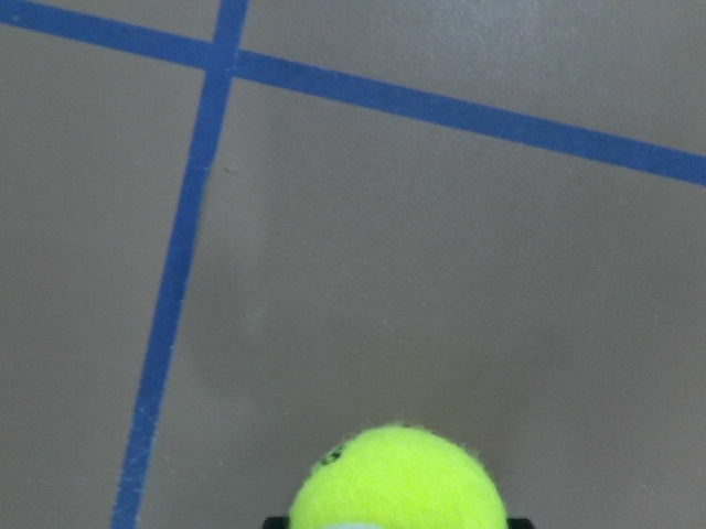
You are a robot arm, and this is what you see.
I'd like the distance from the camera to the spot at pixel x=252, y=180. In m, please. Number only.
0.189
Say whether the spot at pixel x=280, y=471 is located less than 0.3 meters from the camera that shot this.
Yes
Quick one: depth of the spot at pixel x=651, y=180 in m? Number only.
0.182
Please determine how far apart the spot at pixel x=3, y=400 and the spot at pixel x=280, y=471 are. In m, please. Number only.
0.112
depth of the spot at pixel x=468, y=244
In m, please. Number only.
0.187
